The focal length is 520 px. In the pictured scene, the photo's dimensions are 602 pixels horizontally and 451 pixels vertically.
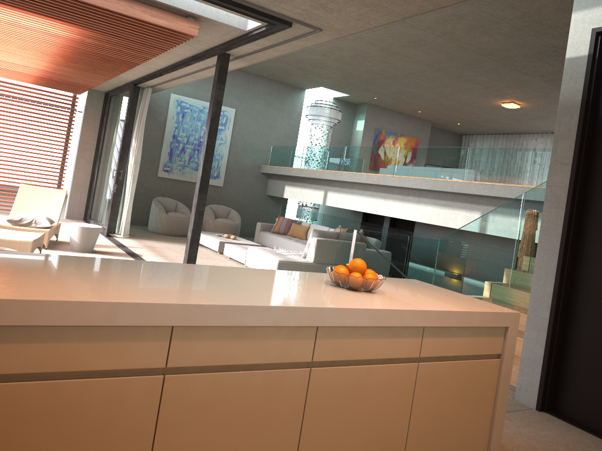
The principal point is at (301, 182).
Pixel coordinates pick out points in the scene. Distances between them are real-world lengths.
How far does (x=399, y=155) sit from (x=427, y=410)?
7582 millimetres

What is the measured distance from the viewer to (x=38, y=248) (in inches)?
277

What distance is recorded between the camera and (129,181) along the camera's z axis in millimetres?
10198

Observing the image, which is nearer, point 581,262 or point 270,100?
point 581,262

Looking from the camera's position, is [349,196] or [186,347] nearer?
[186,347]

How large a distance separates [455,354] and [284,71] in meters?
11.0

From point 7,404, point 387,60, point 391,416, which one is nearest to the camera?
point 7,404

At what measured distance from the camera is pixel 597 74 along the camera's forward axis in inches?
159

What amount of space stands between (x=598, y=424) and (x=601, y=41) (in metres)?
2.85

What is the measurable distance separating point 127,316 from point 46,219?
665 cm

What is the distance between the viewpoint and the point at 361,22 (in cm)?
464

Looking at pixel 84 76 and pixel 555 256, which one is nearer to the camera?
pixel 555 256

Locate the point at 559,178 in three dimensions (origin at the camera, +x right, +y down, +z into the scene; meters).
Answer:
(2.04, -0.02, 4.09)

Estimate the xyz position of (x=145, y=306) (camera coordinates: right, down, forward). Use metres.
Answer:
(-0.52, 0.41, 1.73)

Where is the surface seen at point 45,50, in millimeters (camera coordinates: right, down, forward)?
(-3563, -1832, 7247)

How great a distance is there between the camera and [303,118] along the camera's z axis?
1481 centimetres

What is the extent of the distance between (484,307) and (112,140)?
30.3ft

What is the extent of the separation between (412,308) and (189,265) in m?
1.10

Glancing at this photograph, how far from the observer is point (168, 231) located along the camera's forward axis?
1133cm

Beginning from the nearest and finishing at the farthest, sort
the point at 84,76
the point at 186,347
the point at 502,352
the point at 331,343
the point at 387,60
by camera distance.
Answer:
the point at 186,347
the point at 331,343
the point at 502,352
the point at 84,76
the point at 387,60

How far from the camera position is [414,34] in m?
8.70

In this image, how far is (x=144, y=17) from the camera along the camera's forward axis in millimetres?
4990

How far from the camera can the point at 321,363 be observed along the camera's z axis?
7.14 feet
